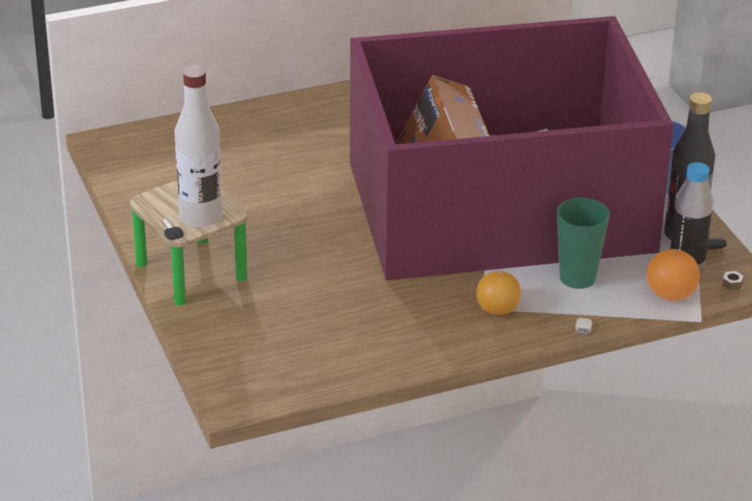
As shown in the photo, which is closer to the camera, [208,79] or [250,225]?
[250,225]

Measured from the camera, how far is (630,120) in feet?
10.09

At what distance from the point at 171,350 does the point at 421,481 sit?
1.05 metres

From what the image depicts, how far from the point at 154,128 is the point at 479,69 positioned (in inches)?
20.69

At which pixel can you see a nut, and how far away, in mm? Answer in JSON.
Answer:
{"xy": [732, 280], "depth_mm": 2968}

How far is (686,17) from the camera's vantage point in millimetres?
4724

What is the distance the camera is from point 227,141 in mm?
3263

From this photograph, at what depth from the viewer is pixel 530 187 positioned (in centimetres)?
292.8

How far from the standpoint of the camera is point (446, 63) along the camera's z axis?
312.6 centimetres

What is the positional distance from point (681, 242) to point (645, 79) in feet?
0.78

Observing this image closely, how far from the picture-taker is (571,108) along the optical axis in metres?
3.21

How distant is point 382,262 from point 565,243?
0.26m

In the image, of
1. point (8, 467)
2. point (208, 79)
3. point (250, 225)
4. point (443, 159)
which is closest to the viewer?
point (443, 159)

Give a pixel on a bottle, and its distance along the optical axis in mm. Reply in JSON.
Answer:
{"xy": [198, 154], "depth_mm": 2822}

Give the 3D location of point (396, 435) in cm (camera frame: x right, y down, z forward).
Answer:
(3.8, 34.1, 389.4)

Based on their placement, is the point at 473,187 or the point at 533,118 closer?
the point at 473,187

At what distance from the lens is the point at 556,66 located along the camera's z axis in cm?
316.4

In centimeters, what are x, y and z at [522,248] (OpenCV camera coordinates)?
(20.8, -0.3, 299.0)

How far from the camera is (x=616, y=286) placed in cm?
297.5
